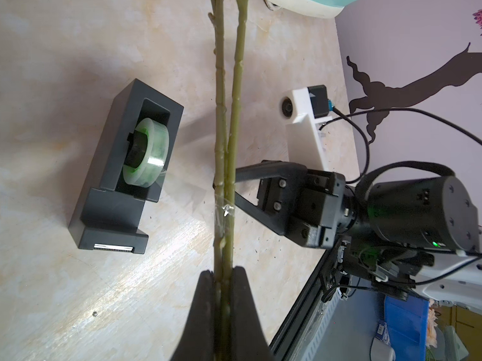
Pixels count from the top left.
Operator: how much do we shift the wrist sideways to center the fingers on the tape dispenser at [121, 174]
I need it in meters. Number only. Positive means right.
Robot: -0.070
Operator: what's the forward distance to the tape dispenser at [121, 174] from the fingertips along the approach axis
I need it in meters. Number only.
Robot: 0.072
Operator: Which way should you move, and how far in each direction, so you point directly at the crumpled tape scrap at [224, 211]? I need it in meters. Number only. Count right and down as positive.
Robot: [0.003, -0.033]
Operator: How far up or down in the gripper frame must the TCP shift to be aligned with the tape dispenser at [121, 174]? I need it in meters. Number only. Positive means down.
Robot: -0.011
Operator: How far is the crumpled tape scrap at [224, 211] in front of your fingers, counting only the gripper's forward direction? I need it in meters. Number only.
Robot: 0.007
